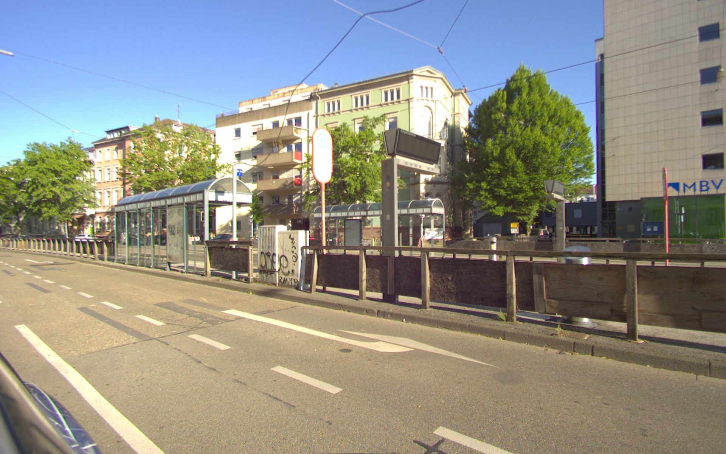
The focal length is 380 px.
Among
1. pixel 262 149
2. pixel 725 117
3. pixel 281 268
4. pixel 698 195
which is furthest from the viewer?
pixel 262 149

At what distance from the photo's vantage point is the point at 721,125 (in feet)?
94.4

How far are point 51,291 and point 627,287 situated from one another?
12436 millimetres

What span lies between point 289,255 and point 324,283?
1.26 metres

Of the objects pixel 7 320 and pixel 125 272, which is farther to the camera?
pixel 125 272

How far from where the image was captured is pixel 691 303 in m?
4.18

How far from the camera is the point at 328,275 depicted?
7.96m

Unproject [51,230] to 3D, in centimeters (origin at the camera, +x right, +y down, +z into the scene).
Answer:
(-5433, 86, 6709)

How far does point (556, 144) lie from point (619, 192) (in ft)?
31.9

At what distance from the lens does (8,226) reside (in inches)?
2924

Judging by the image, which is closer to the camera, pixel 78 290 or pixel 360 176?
pixel 78 290

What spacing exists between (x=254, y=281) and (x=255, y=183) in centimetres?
3682

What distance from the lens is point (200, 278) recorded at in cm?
1120

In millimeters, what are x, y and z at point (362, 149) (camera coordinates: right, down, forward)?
(468, -6404, 32638)

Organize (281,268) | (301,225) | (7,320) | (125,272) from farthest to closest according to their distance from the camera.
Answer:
(301,225), (125,272), (281,268), (7,320)

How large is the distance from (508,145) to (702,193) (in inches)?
518

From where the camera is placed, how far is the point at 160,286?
10473 mm

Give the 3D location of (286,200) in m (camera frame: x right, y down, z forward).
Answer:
(-7.95, -2.78, 42.50)

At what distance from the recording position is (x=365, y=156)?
33982mm

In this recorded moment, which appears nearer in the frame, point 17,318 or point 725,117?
point 17,318

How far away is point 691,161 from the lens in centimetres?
2992

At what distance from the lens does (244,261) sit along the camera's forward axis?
9875 millimetres

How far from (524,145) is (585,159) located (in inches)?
284
